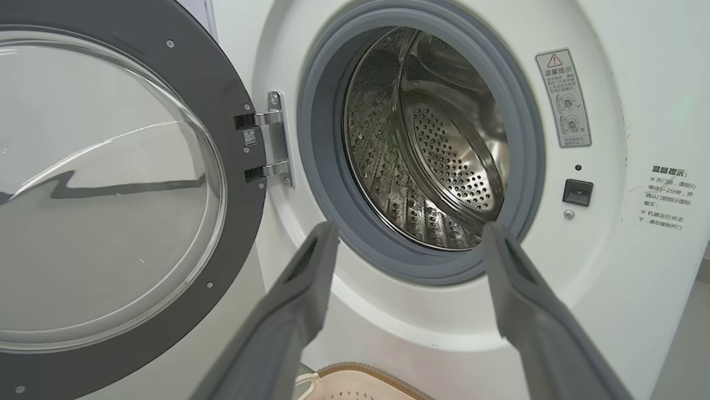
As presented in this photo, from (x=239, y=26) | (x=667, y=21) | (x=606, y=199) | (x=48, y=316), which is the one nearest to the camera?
(x=667, y=21)

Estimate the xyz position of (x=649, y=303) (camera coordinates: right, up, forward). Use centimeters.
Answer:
(24.9, -8.8, 27.8)

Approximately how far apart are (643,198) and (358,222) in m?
0.37

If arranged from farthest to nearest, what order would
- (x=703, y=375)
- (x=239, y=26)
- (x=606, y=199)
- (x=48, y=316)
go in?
(x=703, y=375) > (x=239, y=26) > (x=48, y=316) > (x=606, y=199)

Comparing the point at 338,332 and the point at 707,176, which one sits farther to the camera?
the point at 338,332

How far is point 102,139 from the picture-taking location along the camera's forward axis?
0.43 m

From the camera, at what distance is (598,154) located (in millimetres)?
288

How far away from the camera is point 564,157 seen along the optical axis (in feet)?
1.01

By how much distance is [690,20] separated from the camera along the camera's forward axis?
0.21m

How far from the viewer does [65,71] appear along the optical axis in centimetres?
40.0

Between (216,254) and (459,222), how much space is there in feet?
1.62

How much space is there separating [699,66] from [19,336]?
643mm

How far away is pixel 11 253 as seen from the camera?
39.3cm

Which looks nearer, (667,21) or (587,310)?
(667,21)

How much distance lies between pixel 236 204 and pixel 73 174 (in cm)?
18.5

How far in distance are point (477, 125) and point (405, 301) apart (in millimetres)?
420

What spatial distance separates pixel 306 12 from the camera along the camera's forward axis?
18.09 inches

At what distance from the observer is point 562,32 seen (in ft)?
0.91

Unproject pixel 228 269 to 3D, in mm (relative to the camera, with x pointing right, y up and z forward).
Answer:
(-181, -101, 549)

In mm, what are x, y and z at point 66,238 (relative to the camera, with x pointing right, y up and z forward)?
(-308, -41, 421)

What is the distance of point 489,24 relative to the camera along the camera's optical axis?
31.9 centimetres

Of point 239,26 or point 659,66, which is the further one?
point 239,26

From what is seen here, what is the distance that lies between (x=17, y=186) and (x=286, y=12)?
0.35 meters
